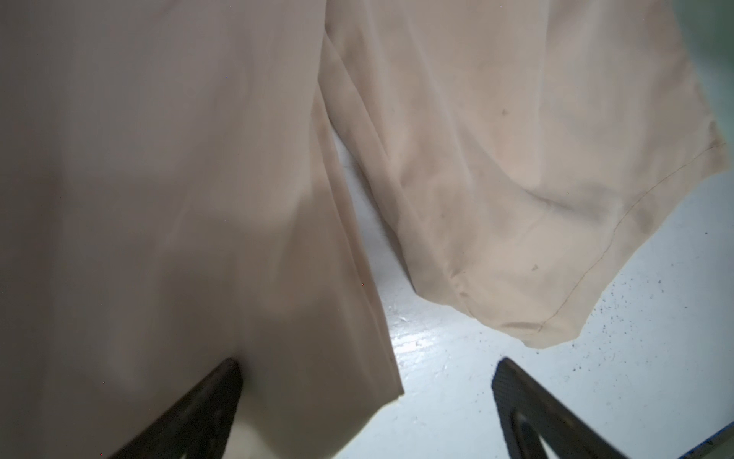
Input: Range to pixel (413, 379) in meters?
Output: It's roughly 0.147 m from the lens.
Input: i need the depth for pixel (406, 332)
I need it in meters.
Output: 0.145 m from the camera.
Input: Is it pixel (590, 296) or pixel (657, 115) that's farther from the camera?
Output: The more distant is pixel (657, 115).
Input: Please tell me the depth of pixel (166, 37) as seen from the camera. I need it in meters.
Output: 0.104 m, roughly.
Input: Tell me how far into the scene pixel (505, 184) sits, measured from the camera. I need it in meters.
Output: Pixel (505, 184) sits about 0.151 m away.
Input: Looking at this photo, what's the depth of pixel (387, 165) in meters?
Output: I'd say 0.132 m.
